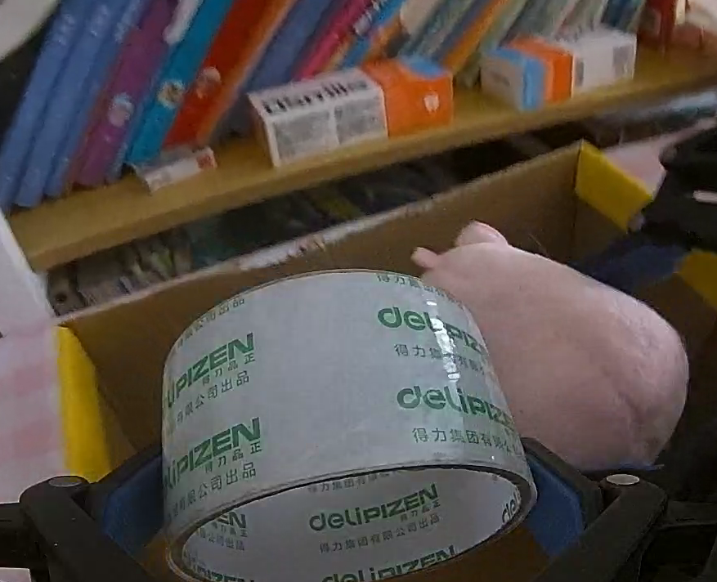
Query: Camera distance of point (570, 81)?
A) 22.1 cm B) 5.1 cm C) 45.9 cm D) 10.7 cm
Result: C
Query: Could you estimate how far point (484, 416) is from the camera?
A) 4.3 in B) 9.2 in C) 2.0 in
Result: A
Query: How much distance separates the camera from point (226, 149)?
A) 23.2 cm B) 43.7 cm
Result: B
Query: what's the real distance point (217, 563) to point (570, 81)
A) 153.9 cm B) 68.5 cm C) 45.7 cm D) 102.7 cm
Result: C
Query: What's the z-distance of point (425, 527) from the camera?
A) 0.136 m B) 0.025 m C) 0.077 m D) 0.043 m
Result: A
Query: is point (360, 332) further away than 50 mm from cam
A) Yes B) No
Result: A
